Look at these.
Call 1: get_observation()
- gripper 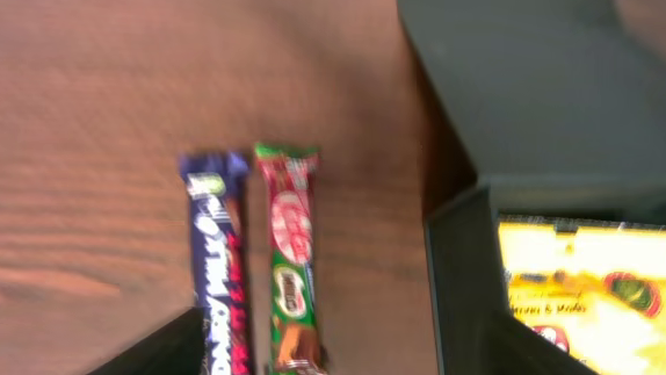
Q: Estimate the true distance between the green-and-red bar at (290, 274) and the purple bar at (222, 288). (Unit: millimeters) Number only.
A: 37
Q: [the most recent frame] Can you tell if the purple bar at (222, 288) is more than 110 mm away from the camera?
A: yep
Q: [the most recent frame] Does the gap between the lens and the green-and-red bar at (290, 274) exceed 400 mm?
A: nope
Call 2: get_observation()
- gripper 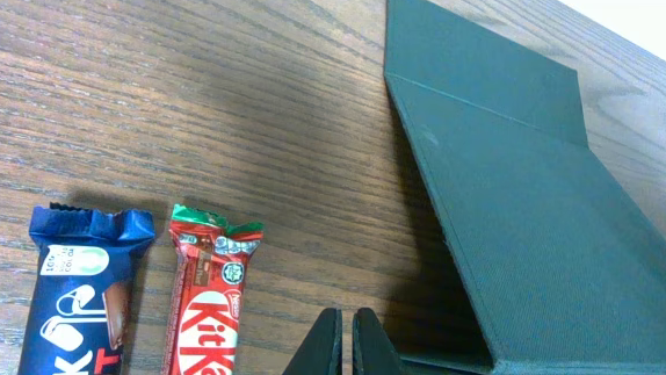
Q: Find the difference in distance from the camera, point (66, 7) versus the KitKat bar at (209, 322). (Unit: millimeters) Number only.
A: 32
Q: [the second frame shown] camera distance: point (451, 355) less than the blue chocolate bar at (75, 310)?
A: nope
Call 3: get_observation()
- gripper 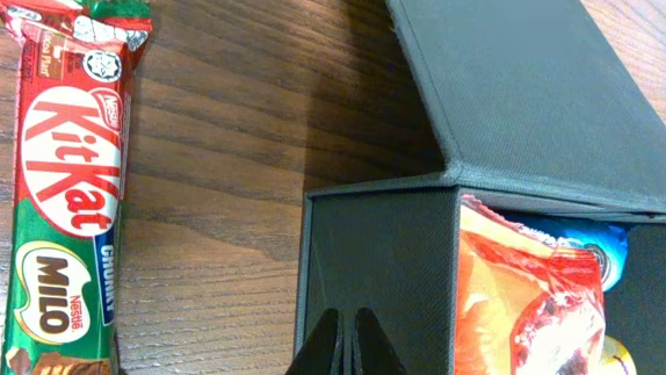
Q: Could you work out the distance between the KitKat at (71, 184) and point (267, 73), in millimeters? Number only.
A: 82
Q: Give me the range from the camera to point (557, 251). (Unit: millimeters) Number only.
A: 137
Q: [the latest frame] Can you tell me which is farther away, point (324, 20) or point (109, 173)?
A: point (324, 20)
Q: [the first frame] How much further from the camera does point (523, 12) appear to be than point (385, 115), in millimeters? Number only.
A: 40
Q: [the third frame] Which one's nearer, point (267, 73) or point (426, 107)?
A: point (426, 107)
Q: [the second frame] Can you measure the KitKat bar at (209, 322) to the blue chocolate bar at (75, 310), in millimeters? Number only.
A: 44
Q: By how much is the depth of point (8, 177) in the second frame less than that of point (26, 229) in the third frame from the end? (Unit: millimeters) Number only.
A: 70
